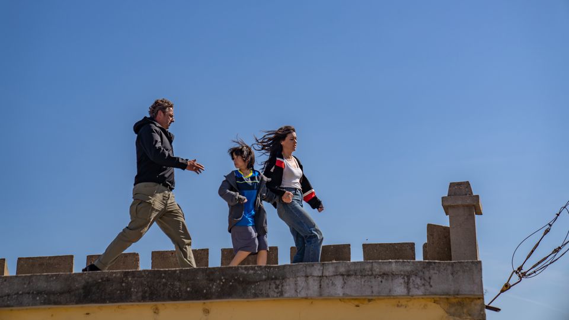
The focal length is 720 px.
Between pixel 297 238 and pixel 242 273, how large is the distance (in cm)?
122

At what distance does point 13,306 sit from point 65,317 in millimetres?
495

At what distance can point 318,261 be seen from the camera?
291 inches

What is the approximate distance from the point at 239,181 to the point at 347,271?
208cm

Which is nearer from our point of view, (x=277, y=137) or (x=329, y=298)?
(x=329, y=298)

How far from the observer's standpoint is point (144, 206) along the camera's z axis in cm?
723

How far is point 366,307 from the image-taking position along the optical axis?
6.53m

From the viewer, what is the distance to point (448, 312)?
6.44 meters

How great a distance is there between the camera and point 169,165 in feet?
23.7

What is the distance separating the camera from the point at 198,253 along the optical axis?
7.96 m

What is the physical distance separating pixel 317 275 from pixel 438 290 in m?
1.08

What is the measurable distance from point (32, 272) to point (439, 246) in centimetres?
439

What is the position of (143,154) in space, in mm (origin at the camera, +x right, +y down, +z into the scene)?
(-1475, -59, 7520)

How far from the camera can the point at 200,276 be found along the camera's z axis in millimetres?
6641

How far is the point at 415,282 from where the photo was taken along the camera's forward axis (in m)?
6.43

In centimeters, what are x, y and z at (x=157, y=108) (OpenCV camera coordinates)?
(-137, -55, 778)

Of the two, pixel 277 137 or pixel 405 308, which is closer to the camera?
pixel 405 308

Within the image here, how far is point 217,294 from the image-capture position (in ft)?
21.6

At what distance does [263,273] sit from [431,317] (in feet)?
5.13

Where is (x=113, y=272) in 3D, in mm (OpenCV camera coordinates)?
(-1595, 1053, 6723)
